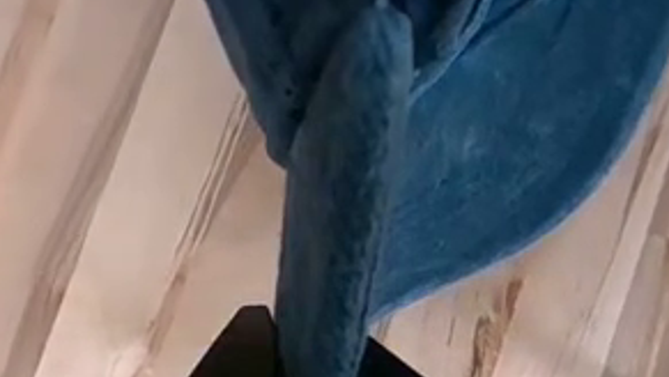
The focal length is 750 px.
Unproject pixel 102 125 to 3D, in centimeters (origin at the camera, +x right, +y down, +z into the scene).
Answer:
(-9.5, -2.6, 29.7)

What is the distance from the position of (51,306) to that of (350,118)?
24.5cm

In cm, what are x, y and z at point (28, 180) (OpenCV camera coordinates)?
(-12.4, -0.3, 28.9)

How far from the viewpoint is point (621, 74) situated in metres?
0.205

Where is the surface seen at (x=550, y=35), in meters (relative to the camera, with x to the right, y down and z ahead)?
(0.052, -0.037, 0.193)

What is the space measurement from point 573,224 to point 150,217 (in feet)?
0.580

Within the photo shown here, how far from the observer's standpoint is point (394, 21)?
77mm

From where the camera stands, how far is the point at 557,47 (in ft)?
0.641

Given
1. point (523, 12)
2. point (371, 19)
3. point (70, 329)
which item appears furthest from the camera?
point (70, 329)

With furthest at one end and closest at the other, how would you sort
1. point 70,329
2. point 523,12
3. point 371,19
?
point 70,329 > point 523,12 > point 371,19

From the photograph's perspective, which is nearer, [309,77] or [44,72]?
[309,77]

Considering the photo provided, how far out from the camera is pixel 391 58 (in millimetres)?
76

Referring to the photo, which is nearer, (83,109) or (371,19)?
(371,19)

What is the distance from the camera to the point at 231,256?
11.91 inches

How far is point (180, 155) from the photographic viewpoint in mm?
302

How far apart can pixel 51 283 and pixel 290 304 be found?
230 millimetres

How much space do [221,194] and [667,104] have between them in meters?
0.195

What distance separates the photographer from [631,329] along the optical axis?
332 mm

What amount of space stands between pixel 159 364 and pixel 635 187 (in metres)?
0.213

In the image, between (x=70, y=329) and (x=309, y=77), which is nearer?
(x=309, y=77)

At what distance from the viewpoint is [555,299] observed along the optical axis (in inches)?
12.86

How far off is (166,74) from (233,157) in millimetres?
44

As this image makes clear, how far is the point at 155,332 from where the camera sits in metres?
0.294
